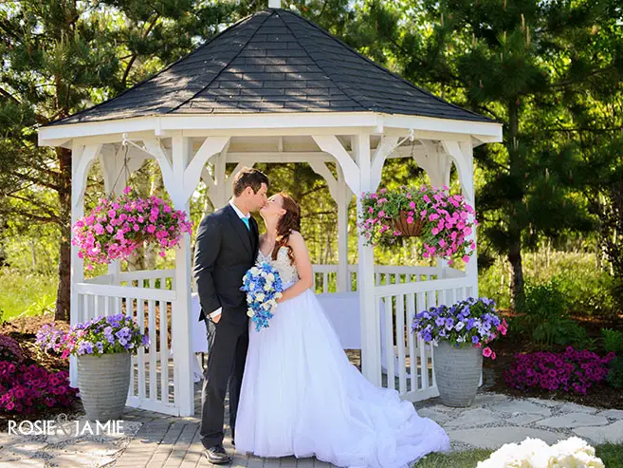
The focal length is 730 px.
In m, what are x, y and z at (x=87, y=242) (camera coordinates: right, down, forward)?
(-1.73, 0.07, 5.66)

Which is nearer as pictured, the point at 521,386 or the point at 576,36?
the point at 521,386

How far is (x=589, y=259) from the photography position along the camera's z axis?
1332 centimetres

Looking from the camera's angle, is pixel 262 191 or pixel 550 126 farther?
pixel 550 126

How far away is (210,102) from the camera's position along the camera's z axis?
6.13m

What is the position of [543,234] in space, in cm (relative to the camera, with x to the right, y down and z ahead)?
(298, 0, 932)

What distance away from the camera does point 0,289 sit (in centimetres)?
1381

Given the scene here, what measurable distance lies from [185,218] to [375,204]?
5.07ft

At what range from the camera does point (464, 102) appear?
10.3 metres

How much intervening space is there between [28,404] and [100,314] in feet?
3.24

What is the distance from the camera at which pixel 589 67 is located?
30.6 feet

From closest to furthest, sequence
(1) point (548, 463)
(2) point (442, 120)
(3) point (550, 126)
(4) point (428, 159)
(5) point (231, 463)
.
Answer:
1. (1) point (548, 463)
2. (5) point (231, 463)
3. (2) point (442, 120)
4. (4) point (428, 159)
5. (3) point (550, 126)

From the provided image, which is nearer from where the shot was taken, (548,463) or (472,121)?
(548,463)

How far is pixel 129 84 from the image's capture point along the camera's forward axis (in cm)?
1015

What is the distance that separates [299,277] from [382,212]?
3.48 feet

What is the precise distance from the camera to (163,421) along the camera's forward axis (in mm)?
6003

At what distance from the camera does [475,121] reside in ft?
22.1

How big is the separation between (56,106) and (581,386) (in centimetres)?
655

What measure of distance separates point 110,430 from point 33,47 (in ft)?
17.2

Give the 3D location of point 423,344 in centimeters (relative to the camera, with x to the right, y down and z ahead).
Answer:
(101, 99, 659)

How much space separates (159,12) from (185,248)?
170 inches

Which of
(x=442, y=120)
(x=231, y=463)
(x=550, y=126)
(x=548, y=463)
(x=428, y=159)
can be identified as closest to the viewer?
(x=548, y=463)

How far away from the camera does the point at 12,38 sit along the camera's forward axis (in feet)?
30.6
